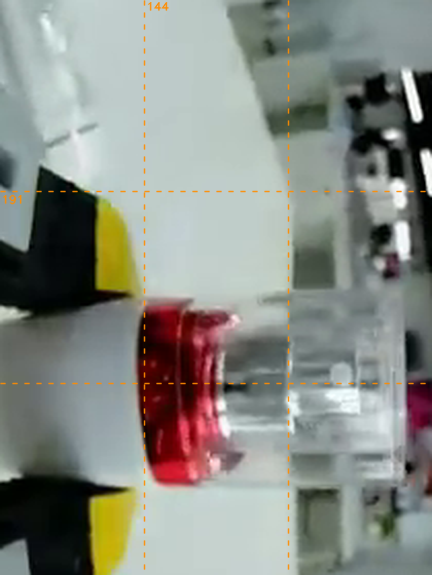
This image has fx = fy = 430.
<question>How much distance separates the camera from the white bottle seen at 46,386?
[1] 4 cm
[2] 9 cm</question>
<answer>[2] 9 cm</answer>
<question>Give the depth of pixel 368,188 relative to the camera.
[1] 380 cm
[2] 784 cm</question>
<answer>[1] 380 cm</answer>
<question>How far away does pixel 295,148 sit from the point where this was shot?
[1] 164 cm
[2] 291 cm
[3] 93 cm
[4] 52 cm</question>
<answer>[2] 291 cm</answer>
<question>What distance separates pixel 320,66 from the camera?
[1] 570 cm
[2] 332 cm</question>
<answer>[2] 332 cm</answer>
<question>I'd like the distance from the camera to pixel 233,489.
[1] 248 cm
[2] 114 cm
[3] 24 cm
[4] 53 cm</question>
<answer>[4] 53 cm</answer>
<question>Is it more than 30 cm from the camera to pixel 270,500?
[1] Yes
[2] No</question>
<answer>[1] Yes</answer>
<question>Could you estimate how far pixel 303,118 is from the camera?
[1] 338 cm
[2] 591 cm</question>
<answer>[1] 338 cm</answer>
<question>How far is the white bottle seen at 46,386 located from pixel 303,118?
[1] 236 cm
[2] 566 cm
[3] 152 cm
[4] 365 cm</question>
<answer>[4] 365 cm</answer>
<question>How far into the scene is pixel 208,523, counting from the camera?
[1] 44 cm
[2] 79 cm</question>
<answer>[1] 44 cm</answer>
